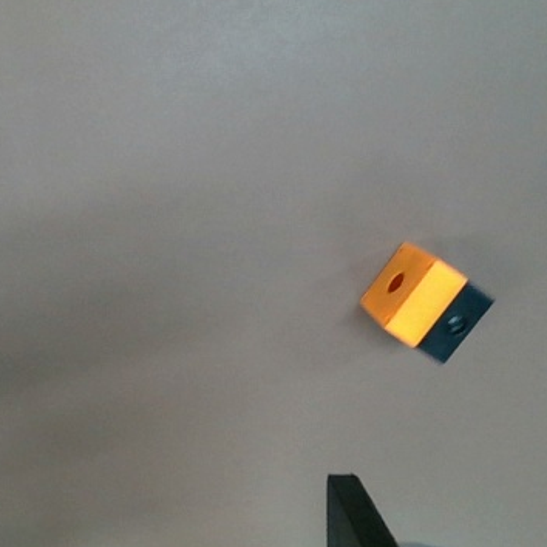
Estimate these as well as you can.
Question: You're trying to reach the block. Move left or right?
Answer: To reach the block, the hand has to go right.

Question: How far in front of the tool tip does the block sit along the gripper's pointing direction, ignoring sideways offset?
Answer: The approach depth from the fingertips to the block is about 33.6 centimetres.

